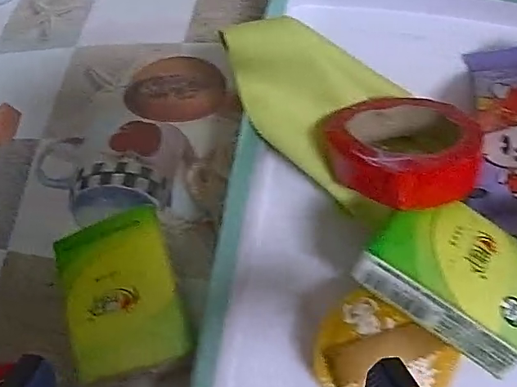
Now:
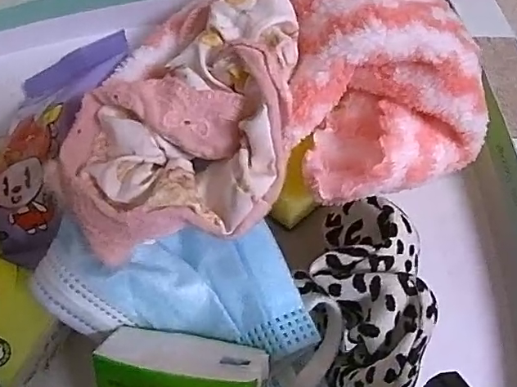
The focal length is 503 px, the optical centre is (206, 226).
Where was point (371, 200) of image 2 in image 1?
out of view
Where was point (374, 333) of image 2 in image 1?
out of view
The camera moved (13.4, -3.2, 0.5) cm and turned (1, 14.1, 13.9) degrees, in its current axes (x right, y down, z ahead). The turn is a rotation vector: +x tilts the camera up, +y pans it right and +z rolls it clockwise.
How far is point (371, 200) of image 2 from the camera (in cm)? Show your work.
Match in image 1: out of view, so can't triangulate
Estimated depth ≈ 15.0 cm
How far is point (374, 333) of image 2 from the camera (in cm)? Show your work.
Match in image 1: out of view, so can't triangulate
Estimated depth ≈ 12.9 cm
